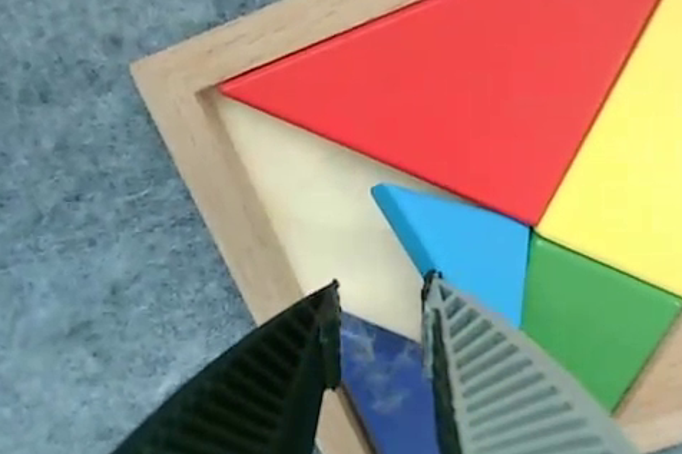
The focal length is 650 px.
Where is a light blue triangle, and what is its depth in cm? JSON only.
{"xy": [467, 244], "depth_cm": 13.1}
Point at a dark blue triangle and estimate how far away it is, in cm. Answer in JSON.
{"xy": [400, 407], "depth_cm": 14.8}
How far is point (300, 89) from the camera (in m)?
0.12
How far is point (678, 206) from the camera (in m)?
0.13
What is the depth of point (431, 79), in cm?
12.2
